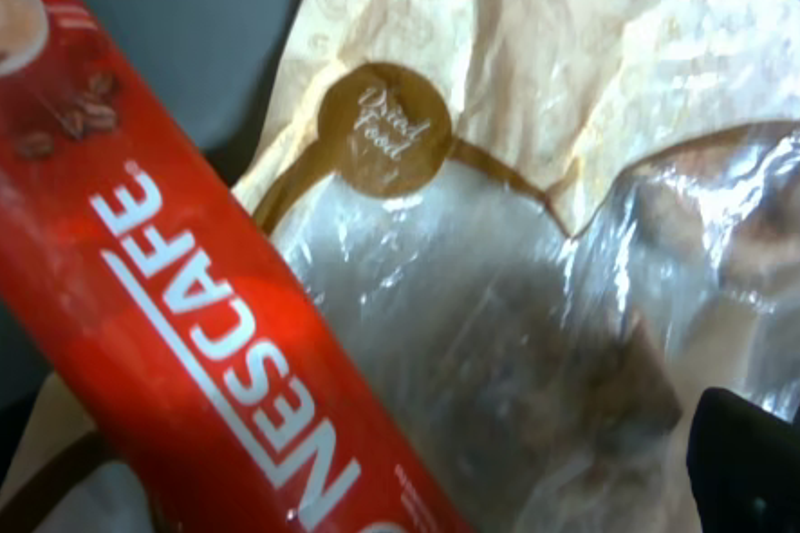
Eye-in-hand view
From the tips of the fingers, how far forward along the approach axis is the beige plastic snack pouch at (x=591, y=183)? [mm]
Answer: Around 36 mm to go.
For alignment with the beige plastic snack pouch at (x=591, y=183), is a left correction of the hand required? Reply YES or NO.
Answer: NO
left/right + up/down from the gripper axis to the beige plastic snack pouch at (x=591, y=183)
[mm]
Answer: Shift 44 mm right and 27 mm up.
